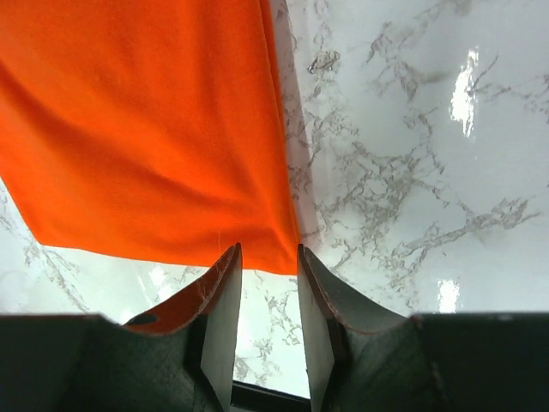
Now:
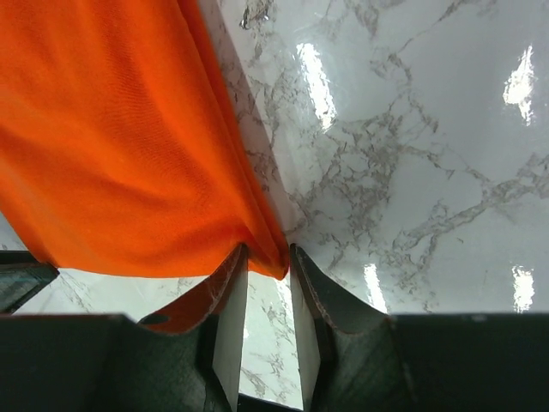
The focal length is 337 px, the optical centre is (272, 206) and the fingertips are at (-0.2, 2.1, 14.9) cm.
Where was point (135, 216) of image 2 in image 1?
[173, 208]
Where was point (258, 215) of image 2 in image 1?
[286, 219]
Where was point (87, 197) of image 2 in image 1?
[128, 186]
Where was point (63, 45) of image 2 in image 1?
[152, 59]
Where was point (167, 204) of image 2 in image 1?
[206, 201]
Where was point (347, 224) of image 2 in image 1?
[359, 233]
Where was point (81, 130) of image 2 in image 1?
[146, 131]
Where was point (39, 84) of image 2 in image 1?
[116, 86]
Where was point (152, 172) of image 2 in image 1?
[202, 174]
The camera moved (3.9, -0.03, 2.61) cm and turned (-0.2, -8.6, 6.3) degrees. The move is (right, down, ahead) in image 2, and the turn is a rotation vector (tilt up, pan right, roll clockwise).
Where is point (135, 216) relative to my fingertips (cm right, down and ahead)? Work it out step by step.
Same point in image 1: (173, 208)
Lens distortion: small
Without the rotation = (173, 208) rotated by (0.2, 8.6, -6.3) degrees = (227, 215)
Parallax in x = 227 - 135 = 92 px
Pixels from centre = 227 - 272 = -45 px
Depth = (focal length · move right - pixels from centre · move ahead) / parallax = (337 · 3.9 - (-45) · 2.61) / 92 = (1314.3 - (-117.45)) / 92 = 1431.75 / 92 = 15.6 cm
Right of the camera = (x - centre x) · depth / focal length = (135 - 272) · 15.6 / 337 = -6.3 cm
Down from the camera = (y - centre y) · depth / focal length = (216 - 206) · 15.6 / 337 = 0.5 cm
Offset = (right, down, depth) - fingertips = (-6.3, 0.5, 15.6) - (-0.2, 2.1, 14.9) = (-6.1, -1.6, 0.7) cm
Would the fingertips close on that exact spot? no
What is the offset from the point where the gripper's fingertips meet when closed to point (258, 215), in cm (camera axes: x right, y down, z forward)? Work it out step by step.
Same point in image 1: (286, 219)
Lens distortion: small
Without the rotation = (286, 219) rotated by (0.2, 8.6, -6.3) degrees = (339, 214)
Parallax in x = 339 - 258 = 81 px
Pixels from centre = 339 - 272 = 67 px
Depth = (focal length · move right - pixels from centre · move ahead) / parallax = (337 · 3.9 - 67 · 2.61) / 81 = (1314.3 - 174.87) / 81 = 1139.43 / 81 = 14.1 cm
Right of the camera = (x - centre x) · depth / focal length = (258 - 272) · 14.1 / 337 = -0.6 cm
Down from the camera = (y - centre y) · depth / focal length = (215 - 206) · 14.1 / 337 = 0.4 cm
Offset = (right, down, depth) - fingertips = (-0.6, 0.4, 14.1) - (-0.2, 2.1, 14.9) = (-0.4, -1.7, -0.8) cm
Would the fingertips close on that exact spot? maybe
